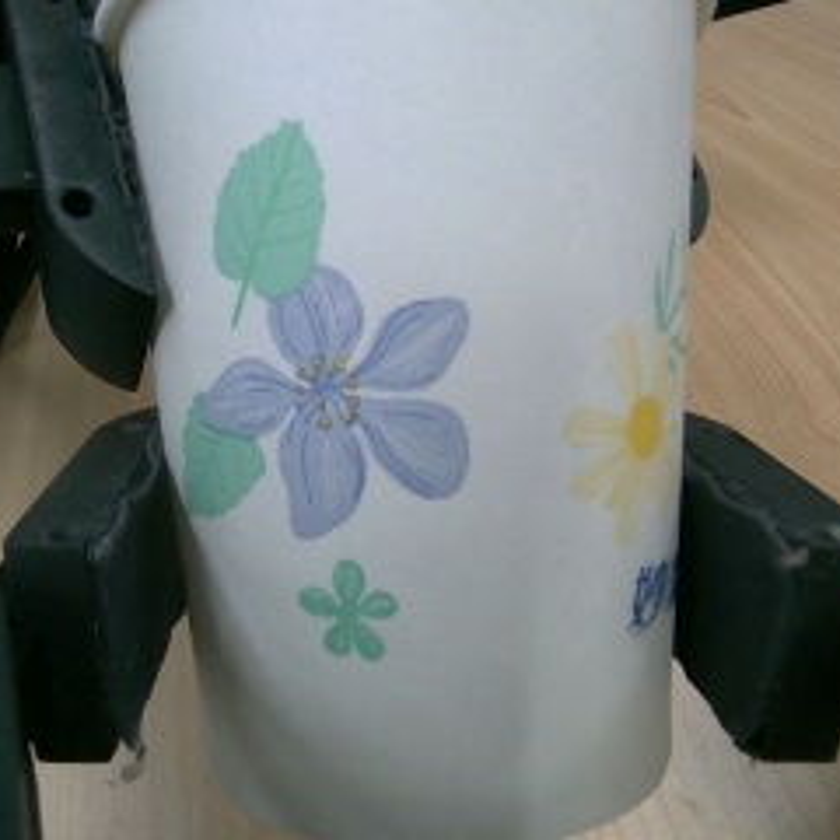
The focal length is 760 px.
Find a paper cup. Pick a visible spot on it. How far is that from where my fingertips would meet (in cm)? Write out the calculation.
Where the fingertips would meet: at (405, 463), depth: about 11.2 cm
Paper cup: at (414, 155), depth: about 5.8 cm
Forward = object depth - fingertip depth = 5.8 - 11.2 = -5.4 cm
Right of the fingertips: about -0.4 cm
Down from the fingertips: about -2.7 cm
Distance = sqrt(forward^2 + right^2 + down^2) = sqrt((-5.4)^2 + (-0.4)^2 + (-2.7)^2) = 6.1 cm
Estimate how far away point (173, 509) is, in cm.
8.0
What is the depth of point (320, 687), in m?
0.071
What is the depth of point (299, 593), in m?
0.069
